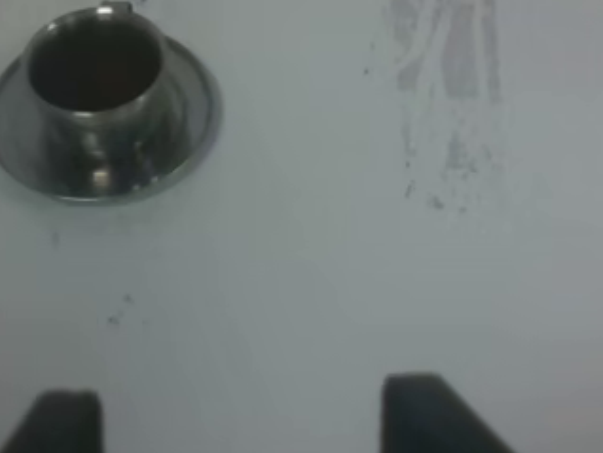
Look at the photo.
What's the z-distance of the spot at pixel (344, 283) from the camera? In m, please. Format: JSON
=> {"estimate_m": 0.427}
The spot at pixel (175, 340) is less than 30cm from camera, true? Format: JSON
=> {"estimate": false}
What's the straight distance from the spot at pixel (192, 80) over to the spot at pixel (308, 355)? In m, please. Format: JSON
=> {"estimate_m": 0.135}
